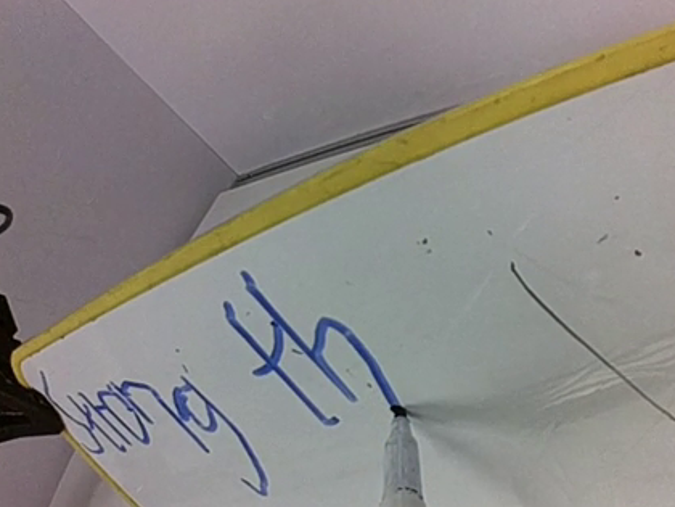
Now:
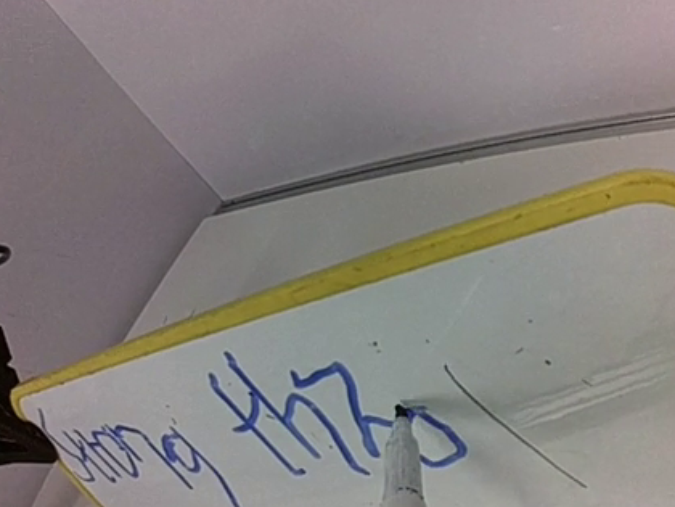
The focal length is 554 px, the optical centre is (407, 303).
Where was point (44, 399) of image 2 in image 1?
[45, 360]
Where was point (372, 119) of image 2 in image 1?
[388, 78]
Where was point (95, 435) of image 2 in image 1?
[101, 396]
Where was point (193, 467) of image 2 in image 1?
[209, 425]
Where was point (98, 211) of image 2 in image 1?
[110, 191]
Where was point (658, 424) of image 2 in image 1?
out of view
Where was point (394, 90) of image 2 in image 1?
[410, 46]
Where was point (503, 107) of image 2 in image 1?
[525, 57]
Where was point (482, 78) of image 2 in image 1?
[502, 27]
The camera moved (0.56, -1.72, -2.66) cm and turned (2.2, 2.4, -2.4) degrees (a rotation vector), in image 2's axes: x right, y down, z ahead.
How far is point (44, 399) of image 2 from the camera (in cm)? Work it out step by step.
Match in image 1: (45, 360)
Lens distortion: too large to triangulate
Estimated depth ≈ 20.9 cm
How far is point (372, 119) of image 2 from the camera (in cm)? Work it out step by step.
Match in image 1: (388, 78)
Lens distortion: too large to triangulate
Estimated depth ≈ 63.5 cm
